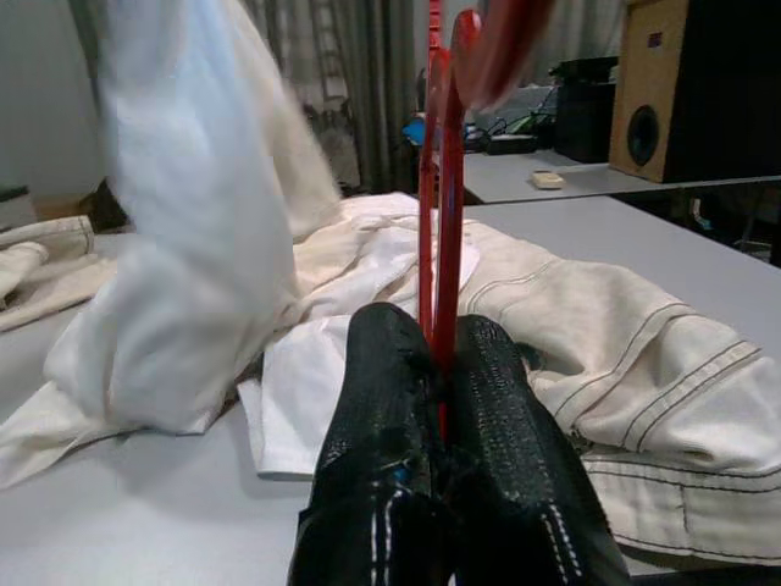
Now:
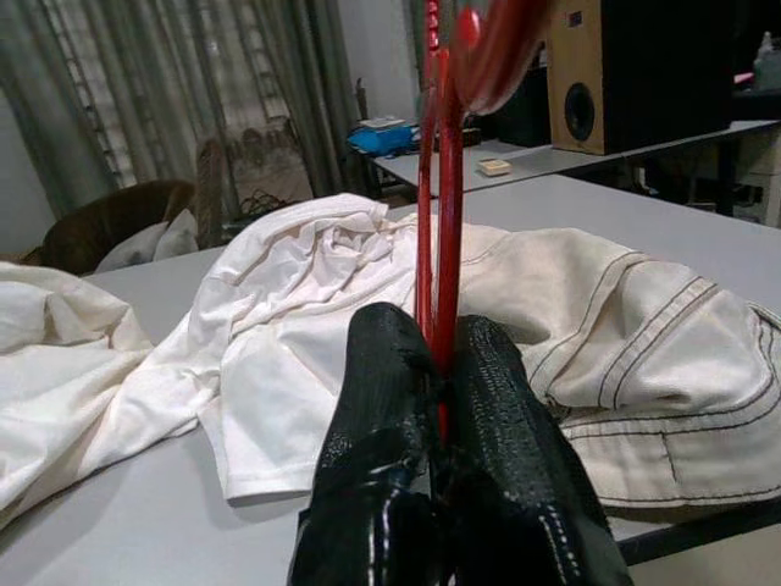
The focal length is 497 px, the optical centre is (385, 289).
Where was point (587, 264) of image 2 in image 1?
[631, 307]
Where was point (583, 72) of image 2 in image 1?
[654, 95]
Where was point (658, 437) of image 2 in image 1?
[676, 487]
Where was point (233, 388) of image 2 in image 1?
[275, 371]
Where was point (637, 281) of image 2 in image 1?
[680, 334]
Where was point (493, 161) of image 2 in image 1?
[547, 174]
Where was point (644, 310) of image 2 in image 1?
[682, 365]
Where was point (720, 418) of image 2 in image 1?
[740, 481]
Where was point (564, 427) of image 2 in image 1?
[584, 460]
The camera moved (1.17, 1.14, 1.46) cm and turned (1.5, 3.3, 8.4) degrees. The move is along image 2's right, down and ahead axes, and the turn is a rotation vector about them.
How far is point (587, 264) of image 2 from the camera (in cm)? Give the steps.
In image 1: (631, 307)
Lens distortion: small
With the camera's turn undone = (631, 307) rotated by (-1.5, -3.3, -8.4) degrees = (597, 286)
Shift in y = 286 - 264 = 22 px
Pixels from centre = 286 - 289 = -3 px
Depth = (focal length * move down - pixels from centre * move ahead) / shift = (497 * 1.14 - (-3) * 1.46) / 22 = (566.58 - (-4.38)) / 22 = 570.96 / 22 = 26.0 cm
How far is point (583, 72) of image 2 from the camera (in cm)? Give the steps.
In image 1: (654, 95)
Lens distortion: small
With the camera's turn undone = (654, 95) rotated by (-1.5, -3.3, -8.4) degrees = (587, 81)
Shift in y = 81 - 72 = 9 px, too small to triangulate
Depth by eye ≈ 93.7 cm
